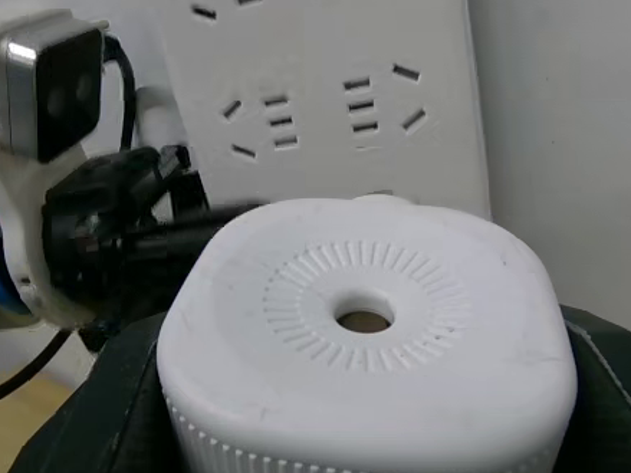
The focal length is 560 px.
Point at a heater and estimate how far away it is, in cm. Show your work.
Pixel: (364, 350)
Endpoints: (166, 401), (574, 401)
Size in the image = 574 - 166 = 408 px
Actual size ≈ 4.9 cm
Depth = focal length * actual size / size in the image = 560 * 4.9 / 408 = 6.7 cm
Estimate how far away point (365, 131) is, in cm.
17.3
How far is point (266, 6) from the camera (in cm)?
15.6
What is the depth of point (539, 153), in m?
0.203
